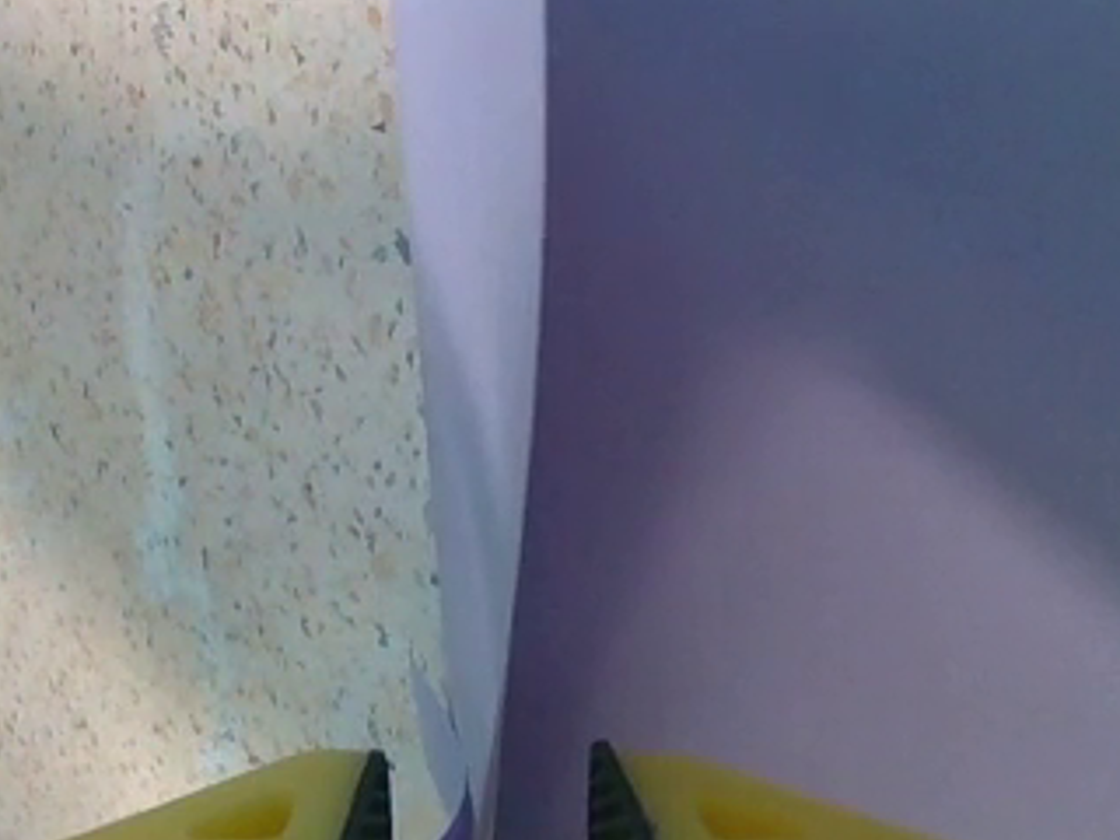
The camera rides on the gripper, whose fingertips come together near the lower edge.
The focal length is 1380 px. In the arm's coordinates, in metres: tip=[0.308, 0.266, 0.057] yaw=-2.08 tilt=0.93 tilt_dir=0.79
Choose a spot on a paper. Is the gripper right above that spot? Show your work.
Paper: pixel (950, 208)
Spot straight below the gripper: (911, 619)
Offset right in the picture: about 0.001 m
Offset up in the picture: about 0.036 m
Picture right, in the arm's axes = (cos(yaw), sin(yaw)) = (cos(-2.08), sin(-2.08)) = (-0.487, -0.873)
Picture up, in the arm's axes = (-sin(yaw), cos(yaw)) = (0.873, -0.487)
Move = offset right * picture right + offset up * picture up = 0.001 * (-0.487, -0.873) + 0.036 * (0.873, -0.487) = (0.031, -0.018) m
Target = tip + move = (0.308, 0.266) + (0.031, -0.018) = (0.339, 0.248) m
Distance to move = sqrt(0.031^2 + (-0.018)^2) = 0.036 m
Lined up (within 0.02 m)? 0.036 >= 0.02, so no
